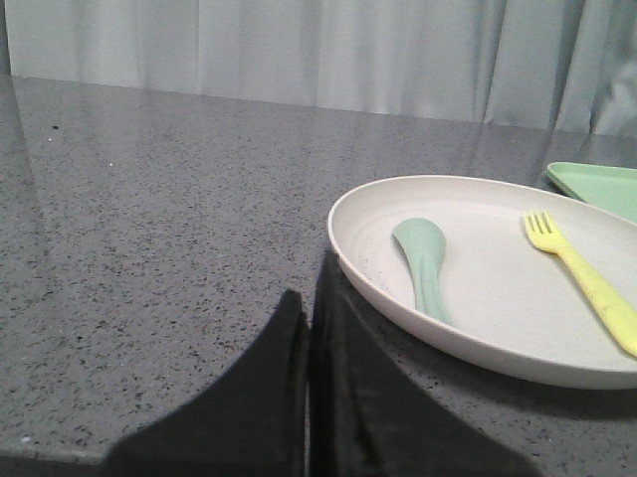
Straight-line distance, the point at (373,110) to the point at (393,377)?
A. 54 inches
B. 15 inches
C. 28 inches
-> C. 28 inches
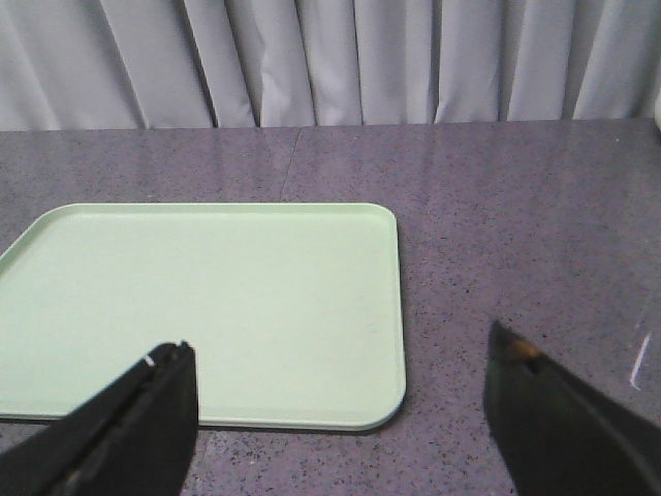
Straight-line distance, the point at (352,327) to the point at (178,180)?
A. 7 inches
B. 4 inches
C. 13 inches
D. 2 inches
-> C. 13 inches
